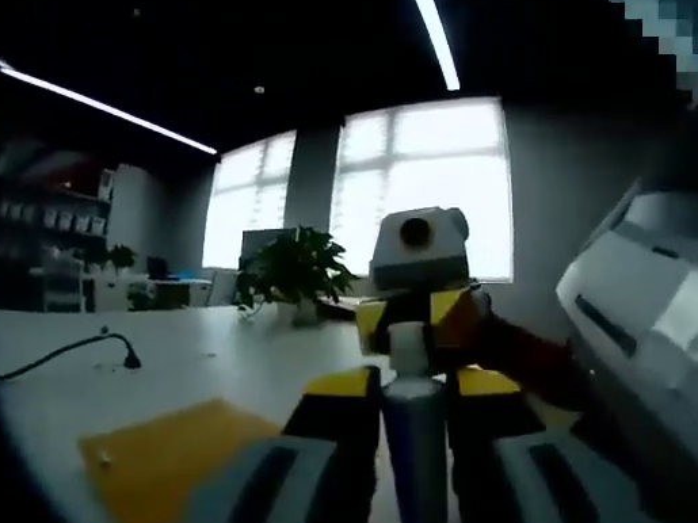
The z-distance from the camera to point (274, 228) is 325cm.
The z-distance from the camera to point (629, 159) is 156cm.
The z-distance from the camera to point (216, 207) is 433cm.
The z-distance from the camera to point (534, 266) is 210cm.
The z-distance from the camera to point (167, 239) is 459cm.
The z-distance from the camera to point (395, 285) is 21cm.
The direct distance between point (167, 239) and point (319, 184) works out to 341cm.
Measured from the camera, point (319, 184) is 329cm away.
